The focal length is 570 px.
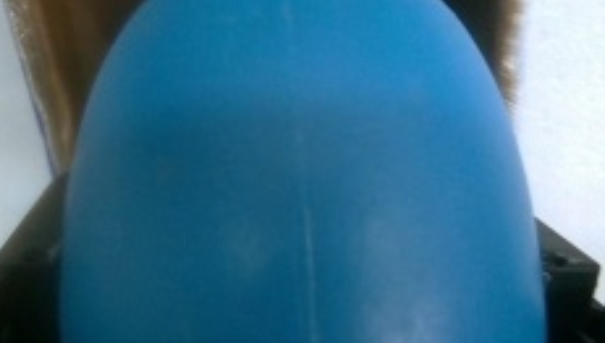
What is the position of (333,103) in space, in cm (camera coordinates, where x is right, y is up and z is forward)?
(0.3, 0.8, 6.9)

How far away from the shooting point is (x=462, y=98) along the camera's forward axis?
7.6 cm

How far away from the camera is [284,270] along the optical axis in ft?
0.207

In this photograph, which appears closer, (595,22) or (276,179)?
(276,179)

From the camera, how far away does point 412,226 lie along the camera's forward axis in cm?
6.7

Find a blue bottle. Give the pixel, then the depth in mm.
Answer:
(297, 226), 64 mm

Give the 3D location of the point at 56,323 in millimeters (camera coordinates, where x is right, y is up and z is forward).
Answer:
(-33, -20, 71)

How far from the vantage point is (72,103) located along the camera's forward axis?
0.373ft

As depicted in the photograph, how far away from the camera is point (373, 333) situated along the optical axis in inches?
2.44

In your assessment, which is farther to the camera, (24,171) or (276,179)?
(24,171)

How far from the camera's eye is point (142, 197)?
0.067 meters

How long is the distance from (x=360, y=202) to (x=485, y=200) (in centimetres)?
1.7

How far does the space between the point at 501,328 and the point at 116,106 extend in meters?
0.054

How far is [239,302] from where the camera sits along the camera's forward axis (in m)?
0.062

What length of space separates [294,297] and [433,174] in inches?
0.87

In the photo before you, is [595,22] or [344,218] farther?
[595,22]

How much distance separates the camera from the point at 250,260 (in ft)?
0.208
